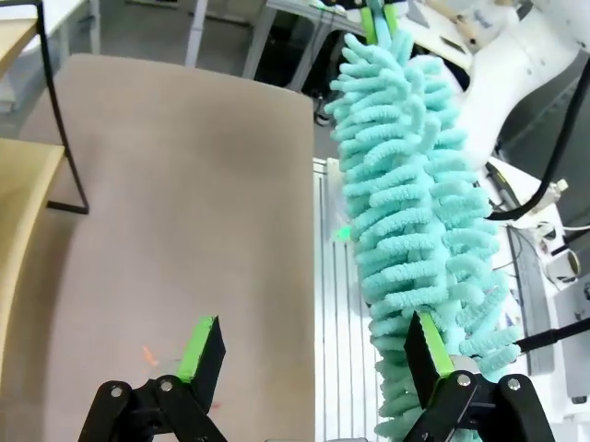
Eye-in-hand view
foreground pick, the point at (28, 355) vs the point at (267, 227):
the point at (28, 355)
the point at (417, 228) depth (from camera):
130 mm
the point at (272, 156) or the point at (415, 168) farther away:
the point at (272, 156)
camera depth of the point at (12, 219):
268 mm
